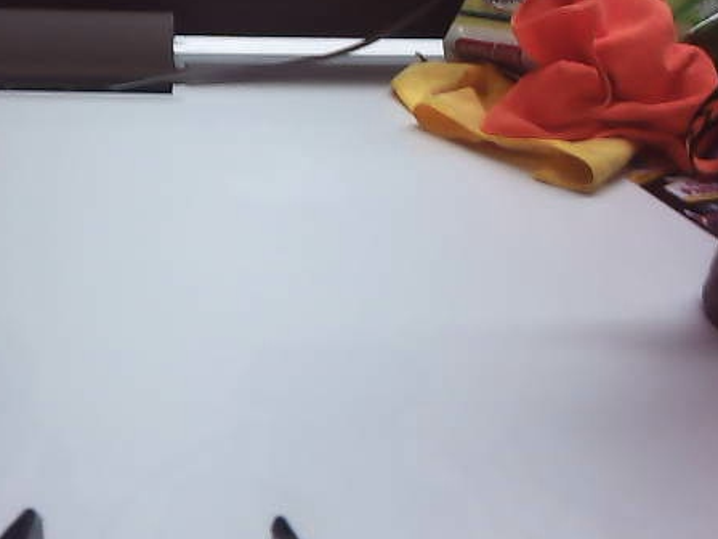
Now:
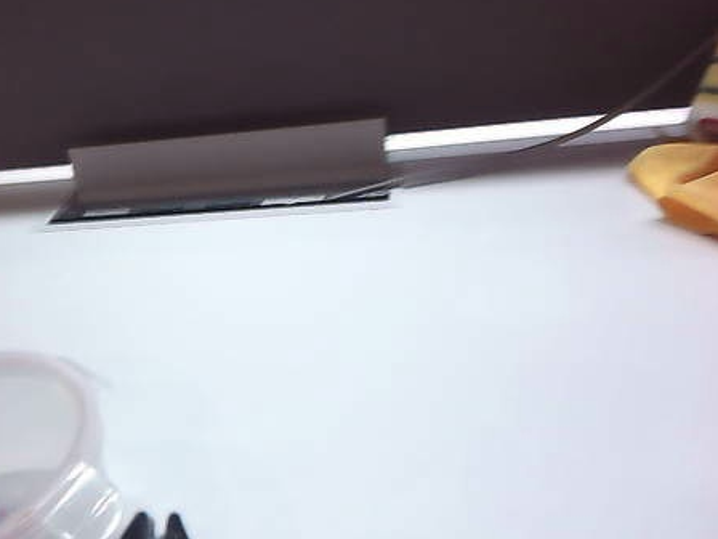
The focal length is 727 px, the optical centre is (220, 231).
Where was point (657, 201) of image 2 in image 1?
[414, 110]
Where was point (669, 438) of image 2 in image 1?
[406, 290]
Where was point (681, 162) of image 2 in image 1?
[437, 78]
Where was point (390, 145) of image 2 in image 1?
[180, 47]
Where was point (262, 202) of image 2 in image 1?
[37, 85]
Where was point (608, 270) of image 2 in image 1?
[366, 160]
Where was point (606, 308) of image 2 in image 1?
[362, 189]
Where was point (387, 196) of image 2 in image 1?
[169, 90]
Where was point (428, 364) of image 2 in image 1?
[193, 230]
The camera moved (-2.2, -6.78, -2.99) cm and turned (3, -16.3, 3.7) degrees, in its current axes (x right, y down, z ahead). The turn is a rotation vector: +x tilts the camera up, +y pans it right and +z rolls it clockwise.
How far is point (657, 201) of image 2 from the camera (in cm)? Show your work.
In image 1: (414, 110)
Lens distortion: small
Without the rotation = (414, 110) rotated by (-3, 16.3, -3.7) degrees = (649, 115)
Shift in y = 115 - 201 = -86 px
Pixels from centre = 115 - 231 = -116 px
Depth = (focal length * move down - pixels from centre * move ahead) / shift = (727 * (-6.78) - (-116) * (-2.99)) / (-86) = (-4929.06 - 346.84) / (-86) = -5275.9 / (-86) = 61.3 cm
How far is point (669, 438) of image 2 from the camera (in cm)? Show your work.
In image 1: (406, 290)
Lens distortion: small
Without the rotation = (406, 290) rotated by (-3, 16.3, -3.7) degrees = (658, 318)
Shift in y = 318 - 438 = -120 px
Pixels from centre = 318 - 231 = 87 px
Depth = (focal length * move down - pixels from centre * move ahead) / shift = (727 * (-6.78) - 87 * (-2.99)) / (-120) = (-4929.06 - (-260.13)) / (-120) = -4668.93 / (-120) = 38.9 cm
